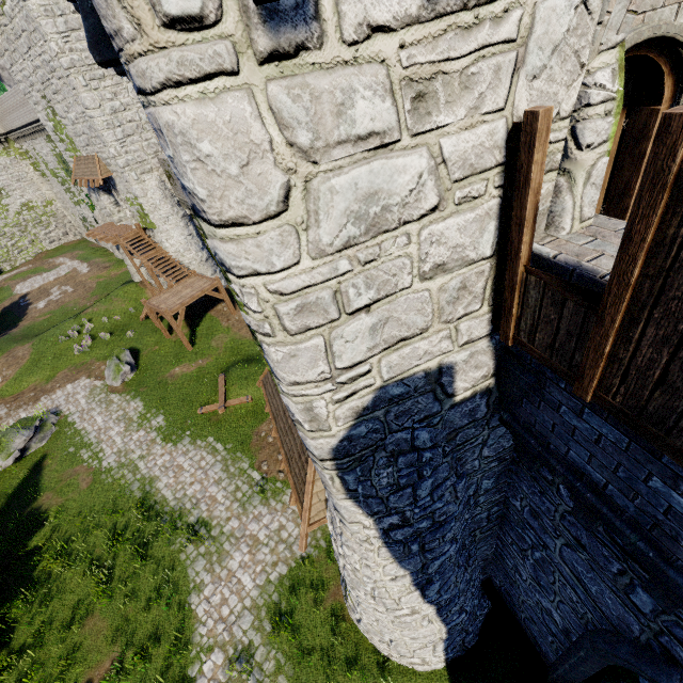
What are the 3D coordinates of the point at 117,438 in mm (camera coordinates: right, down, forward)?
(-11917, 5148, 18203)

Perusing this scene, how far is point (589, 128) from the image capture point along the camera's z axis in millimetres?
2846

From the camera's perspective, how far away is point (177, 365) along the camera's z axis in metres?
21.8

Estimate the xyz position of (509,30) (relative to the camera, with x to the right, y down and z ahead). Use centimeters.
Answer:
(116, -215, 236)

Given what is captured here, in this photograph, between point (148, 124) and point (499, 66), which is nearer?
point (499, 66)

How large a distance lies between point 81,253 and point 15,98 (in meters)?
16.0

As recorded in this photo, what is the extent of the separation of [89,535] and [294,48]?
18681 mm

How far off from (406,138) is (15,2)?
27688 millimetres

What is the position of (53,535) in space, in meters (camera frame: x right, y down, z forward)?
(-12.25, 8.25, 14.55)

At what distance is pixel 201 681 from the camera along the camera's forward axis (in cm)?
990

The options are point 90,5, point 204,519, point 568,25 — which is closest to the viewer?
point 90,5

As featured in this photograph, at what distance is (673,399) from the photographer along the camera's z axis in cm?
238

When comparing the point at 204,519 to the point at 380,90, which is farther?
the point at 204,519

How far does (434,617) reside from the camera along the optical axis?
7660mm

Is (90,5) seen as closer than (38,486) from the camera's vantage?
Yes

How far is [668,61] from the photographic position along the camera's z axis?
390 centimetres

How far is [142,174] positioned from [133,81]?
25.1 meters

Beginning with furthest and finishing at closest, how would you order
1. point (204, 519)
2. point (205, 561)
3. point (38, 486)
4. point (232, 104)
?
point (38, 486)
point (204, 519)
point (205, 561)
point (232, 104)

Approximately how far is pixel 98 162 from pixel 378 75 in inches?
1089

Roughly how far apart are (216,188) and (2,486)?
23518mm

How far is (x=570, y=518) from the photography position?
209 inches

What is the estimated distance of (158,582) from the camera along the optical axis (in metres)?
12.2

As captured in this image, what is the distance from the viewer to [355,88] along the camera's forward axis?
221cm
